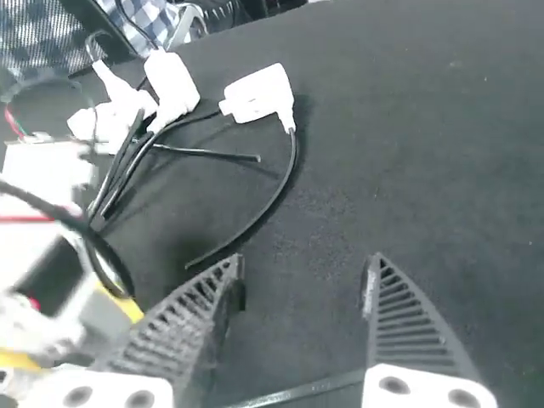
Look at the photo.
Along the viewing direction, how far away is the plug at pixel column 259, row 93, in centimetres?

The depth is 27.8 cm.

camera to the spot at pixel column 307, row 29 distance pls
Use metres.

The depth is 0.346 m.

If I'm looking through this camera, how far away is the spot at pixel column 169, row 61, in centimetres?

Somewhere near 30.0 cm.

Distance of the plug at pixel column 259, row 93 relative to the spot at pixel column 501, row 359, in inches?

Best guess: 8.3 in.

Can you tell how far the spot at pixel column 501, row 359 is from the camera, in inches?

Maybe 6.3 in.

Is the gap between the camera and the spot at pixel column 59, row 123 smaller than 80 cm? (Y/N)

Y

